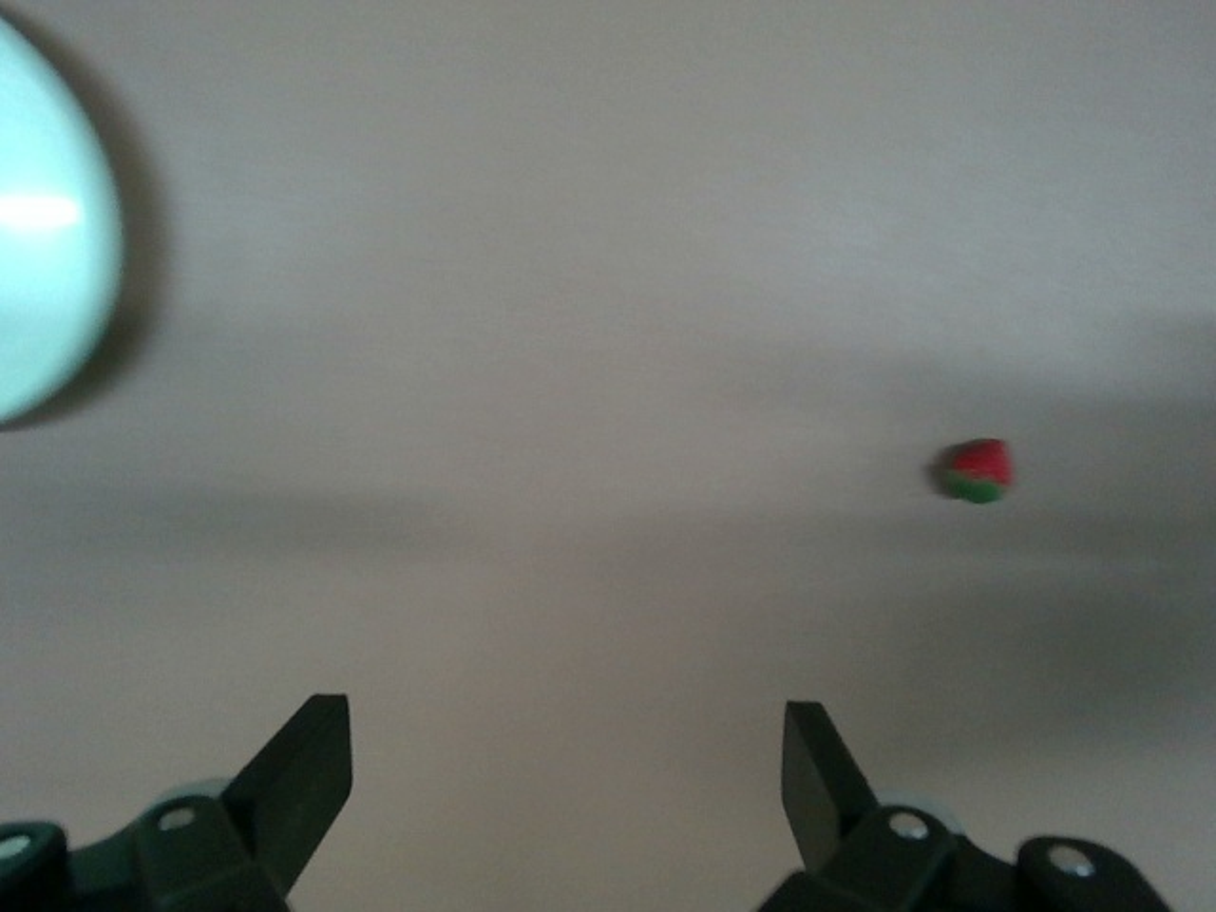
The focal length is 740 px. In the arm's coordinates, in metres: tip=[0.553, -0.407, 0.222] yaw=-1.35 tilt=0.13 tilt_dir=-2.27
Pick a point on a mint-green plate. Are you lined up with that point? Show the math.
Mint-green plate: at (61, 228)
Going straight down, the gripper lands at: (558, 501)
Offset right in the picture ≈ -0.220 m
Offset up in the picture ≈ 0.139 m
Picture right, in the arm's axes = (cos(yaw), sin(yaw)) = (cos(-1.35), sin(-1.35)) = (0.219, -0.976)
Picture up, in the arm's axes = (-sin(yaw), cos(yaw)) = (0.976, 0.219)
Move = offset right * picture right + offset up * picture up = -0.220 * (0.219, -0.976) + 0.139 * (0.976, 0.219) = (0.087, 0.245) m
Target = tip + move = (0.553, -0.407) + (0.087, 0.245) = (0.640, -0.162) m
Length of the move = sqrt(0.087^2 + 0.245^2) = 0.260 m
Lined up (within 0.02 m)? 0.260 >= 0.02, so no
